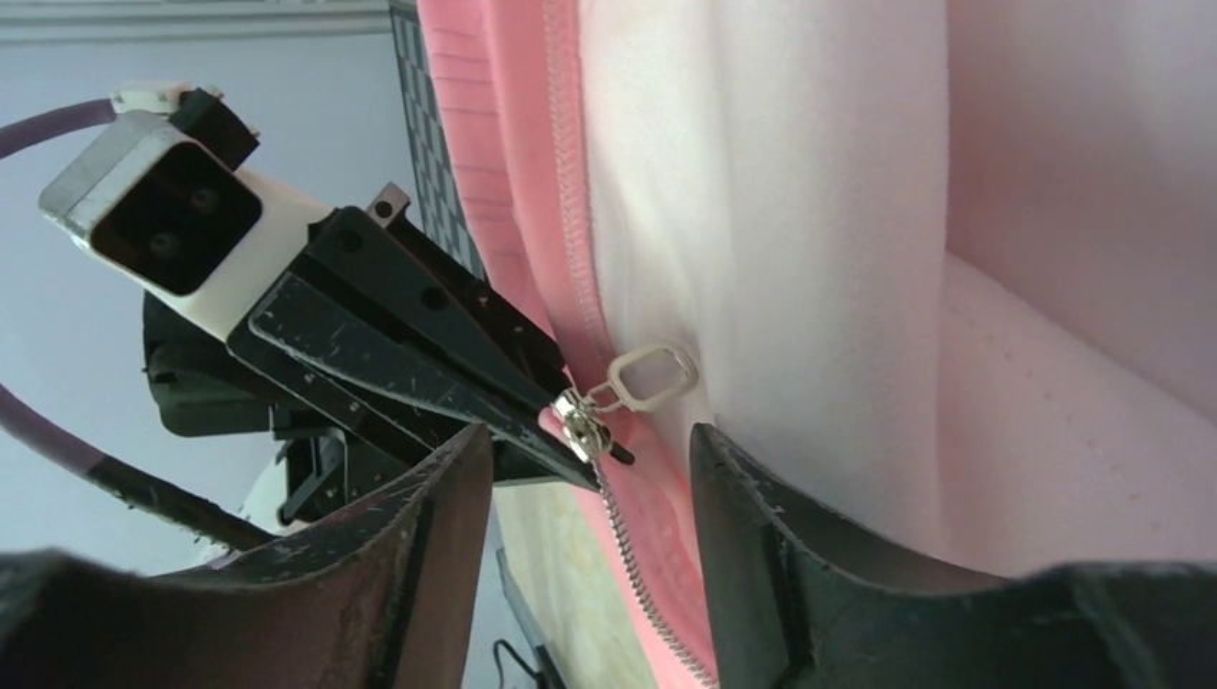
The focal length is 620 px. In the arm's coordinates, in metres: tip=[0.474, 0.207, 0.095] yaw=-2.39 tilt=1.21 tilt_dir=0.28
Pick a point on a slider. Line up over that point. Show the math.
Slider: at (581, 424)
Where the gripper would land: (701, 410)
Offset right in the image ~ -0.024 m
Offset up in the image ~ -0.012 m
Image right, in the arm's axes = (cos(yaw), sin(yaw)) = (cos(-2.39), sin(-2.39)) = (-0.731, -0.683)
Image up, in the arm's axes = (-sin(yaw), cos(yaw)) = (0.683, -0.731)
Move = offset right * image right + offset up * image up = -0.024 * (-0.731, -0.683) + (-0.012) * (0.683, -0.731) = (0.009, 0.025) m
Goal = tip + move = (0.474, 0.207) + (0.009, 0.025) = (0.483, 0.232) m
Distance to move = sqrt(0.009**2 + 0.025**2) = 0.027 m
Lined up to begin with (within 0.02 m)? 0.027 >= 0.02, so no
